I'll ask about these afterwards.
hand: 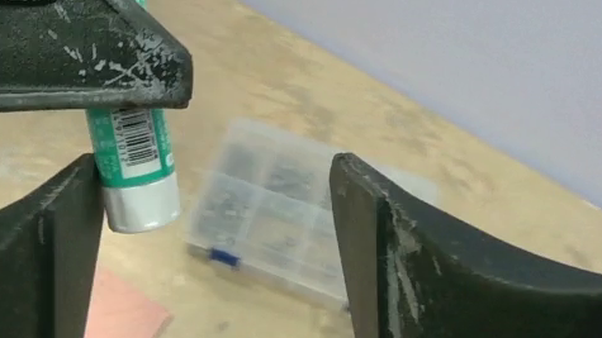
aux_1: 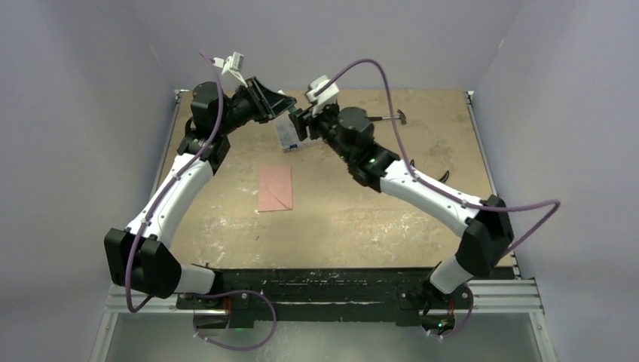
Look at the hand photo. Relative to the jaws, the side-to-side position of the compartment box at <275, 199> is 0.046 m to the right.
